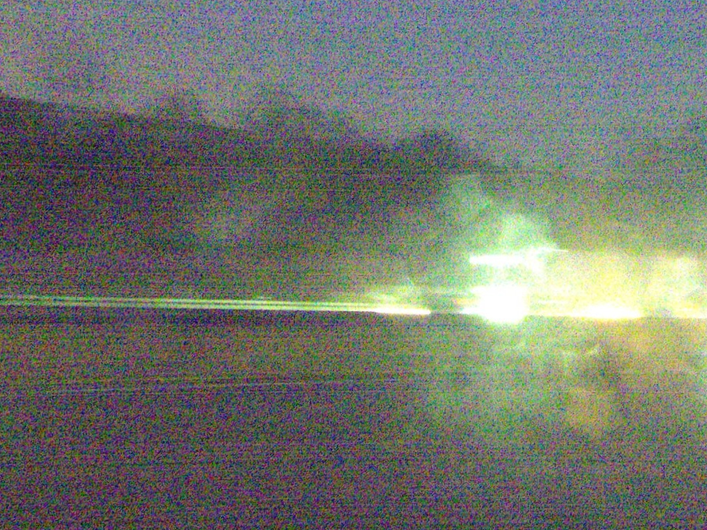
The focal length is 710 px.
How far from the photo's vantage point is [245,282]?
39.7 m

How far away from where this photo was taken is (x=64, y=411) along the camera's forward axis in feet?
29.7

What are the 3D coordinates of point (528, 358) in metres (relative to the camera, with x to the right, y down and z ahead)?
(3.99, 2.04, 15.84)

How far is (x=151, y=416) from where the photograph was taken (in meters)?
8.69

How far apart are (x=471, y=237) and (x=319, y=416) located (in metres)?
39.7

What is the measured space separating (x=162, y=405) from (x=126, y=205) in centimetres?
3297

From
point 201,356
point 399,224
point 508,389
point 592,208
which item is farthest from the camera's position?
point 592,208

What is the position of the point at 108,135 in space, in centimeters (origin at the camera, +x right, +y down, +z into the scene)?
(-1456, -749, 4668)

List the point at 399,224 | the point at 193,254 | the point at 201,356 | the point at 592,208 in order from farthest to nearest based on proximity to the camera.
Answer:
the point at 592,208, the point at 399,224, the point at 193,254, the point at 201,356

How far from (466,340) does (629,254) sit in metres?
26.1

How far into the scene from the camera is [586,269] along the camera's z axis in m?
36.9

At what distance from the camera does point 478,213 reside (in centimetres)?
4919

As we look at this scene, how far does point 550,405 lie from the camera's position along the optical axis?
944 cm

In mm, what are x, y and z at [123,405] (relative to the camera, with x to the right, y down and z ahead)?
(-2855, 1721, 9544)

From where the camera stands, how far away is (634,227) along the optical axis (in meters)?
57.6

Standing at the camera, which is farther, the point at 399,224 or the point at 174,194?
the point at 399,224

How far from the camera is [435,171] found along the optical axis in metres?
54.6

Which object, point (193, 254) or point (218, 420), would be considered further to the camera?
point (193, 254)

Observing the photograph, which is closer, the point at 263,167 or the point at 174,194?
the point at 174,194

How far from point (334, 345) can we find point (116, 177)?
31.8 metres

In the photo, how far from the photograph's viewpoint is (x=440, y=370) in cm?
1484

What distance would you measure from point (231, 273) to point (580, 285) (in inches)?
742

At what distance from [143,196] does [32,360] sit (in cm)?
3022
